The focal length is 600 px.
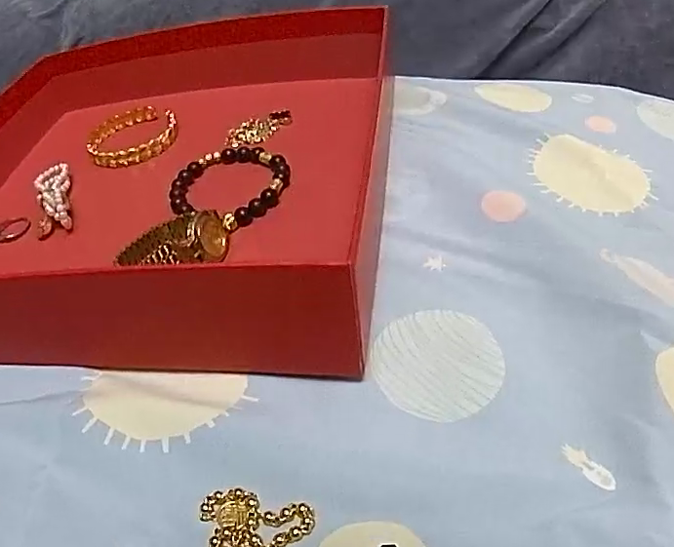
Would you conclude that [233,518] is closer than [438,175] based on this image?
Yes

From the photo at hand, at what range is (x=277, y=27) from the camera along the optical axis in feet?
1.154

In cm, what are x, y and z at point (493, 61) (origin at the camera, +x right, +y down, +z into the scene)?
(20.4, -28.0, 73.1)

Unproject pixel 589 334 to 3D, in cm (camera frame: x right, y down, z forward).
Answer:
(9.2, 1.8, 20.4)

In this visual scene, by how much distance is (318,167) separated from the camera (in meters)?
0.294

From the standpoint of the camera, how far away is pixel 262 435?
18.4cm

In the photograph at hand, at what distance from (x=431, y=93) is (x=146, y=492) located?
0.282m

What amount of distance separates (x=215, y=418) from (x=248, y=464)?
0.021 m

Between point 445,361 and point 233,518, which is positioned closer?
point 233,518

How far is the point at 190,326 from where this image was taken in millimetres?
188

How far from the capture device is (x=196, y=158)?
319 mm

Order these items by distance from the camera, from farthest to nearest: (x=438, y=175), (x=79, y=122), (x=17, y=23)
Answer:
(x=17, y=23) → (x=79, y=122) → (x=438, y=175)

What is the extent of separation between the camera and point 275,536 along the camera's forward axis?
158mm

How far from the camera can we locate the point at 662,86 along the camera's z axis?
2.298ft

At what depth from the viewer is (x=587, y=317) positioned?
0.210m

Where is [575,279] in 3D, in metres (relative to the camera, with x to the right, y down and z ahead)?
(0.094, -0.001, 0.225)

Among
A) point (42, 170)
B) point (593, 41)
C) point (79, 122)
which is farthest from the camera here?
point (593, 41)

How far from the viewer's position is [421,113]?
33.5cm

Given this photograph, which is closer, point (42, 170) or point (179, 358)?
point (179, 358)

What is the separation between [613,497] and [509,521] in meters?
0.034

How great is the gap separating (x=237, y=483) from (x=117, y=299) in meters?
0.070

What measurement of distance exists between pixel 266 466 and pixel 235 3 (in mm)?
712

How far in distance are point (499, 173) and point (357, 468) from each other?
0.172 m
